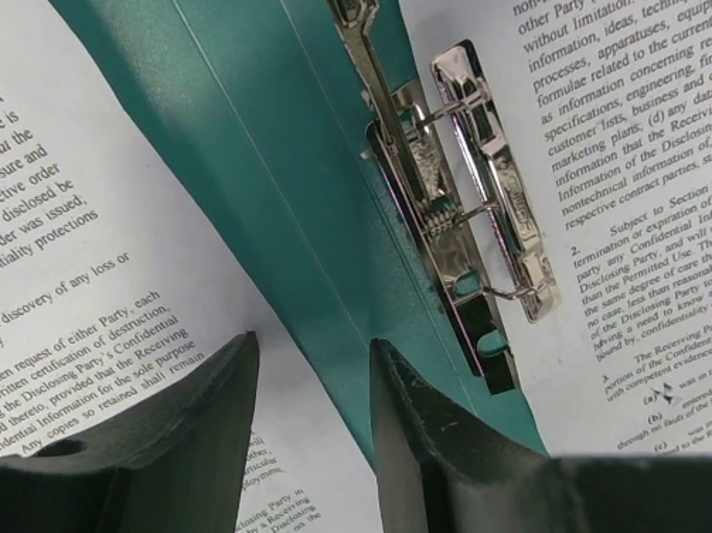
- I want the one farther from the camera, the spot at (401, 482) or the spot at (493, 108).
a: the spot at (401, 482)
b: the spot at (493, 108)
- b
- Now determine: the spot at (586, 451) or the spot at (247, 349), which is farther from the camera?
a: the spot at (586, 451)
b: the spot at (247, 349)
- a
- Depth of the spot at (58, 354) from the viewer?
a: 1.3 in
b: 2.7 in
c: 5.6 in
- c
